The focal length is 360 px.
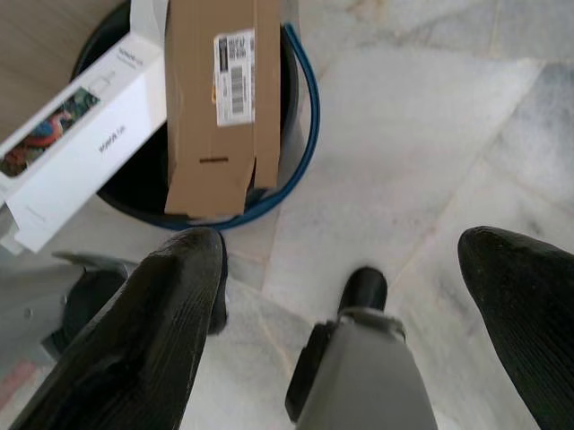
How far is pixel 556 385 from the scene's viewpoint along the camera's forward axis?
0.07 meters

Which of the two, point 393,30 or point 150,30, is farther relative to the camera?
point 393,30

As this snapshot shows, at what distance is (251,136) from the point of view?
35.9 cm

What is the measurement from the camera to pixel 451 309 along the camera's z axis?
23.29 inches

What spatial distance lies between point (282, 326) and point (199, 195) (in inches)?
14.33

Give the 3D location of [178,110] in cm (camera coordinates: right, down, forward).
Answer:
(-11.4, -10.4, 37.8)

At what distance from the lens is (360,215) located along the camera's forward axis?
625 millimetres

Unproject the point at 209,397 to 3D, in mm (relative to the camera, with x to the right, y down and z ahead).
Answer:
(-144, 341, 662)

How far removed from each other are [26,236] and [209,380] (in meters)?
0.42

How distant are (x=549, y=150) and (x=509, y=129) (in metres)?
0.07

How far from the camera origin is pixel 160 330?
0.202 feet

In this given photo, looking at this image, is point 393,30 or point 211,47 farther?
point 393,30

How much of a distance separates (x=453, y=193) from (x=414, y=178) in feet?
0.22

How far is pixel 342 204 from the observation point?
2.072 feet

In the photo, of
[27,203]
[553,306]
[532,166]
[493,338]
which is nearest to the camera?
[553,306]

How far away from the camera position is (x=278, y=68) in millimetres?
353

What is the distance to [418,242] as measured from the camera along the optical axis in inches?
23.88

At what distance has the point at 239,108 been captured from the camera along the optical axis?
36.1cm

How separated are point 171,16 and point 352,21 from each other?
37.9 centimetres

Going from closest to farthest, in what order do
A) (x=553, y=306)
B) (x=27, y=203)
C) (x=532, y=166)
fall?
(x=553, y=306), (x=27, y=203), (x=532, y=166)

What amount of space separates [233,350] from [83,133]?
44.1 cm

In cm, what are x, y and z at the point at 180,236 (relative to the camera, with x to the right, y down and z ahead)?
(-2.6, 0.7, 9.0)

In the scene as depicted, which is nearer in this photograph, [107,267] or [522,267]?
[522,267]
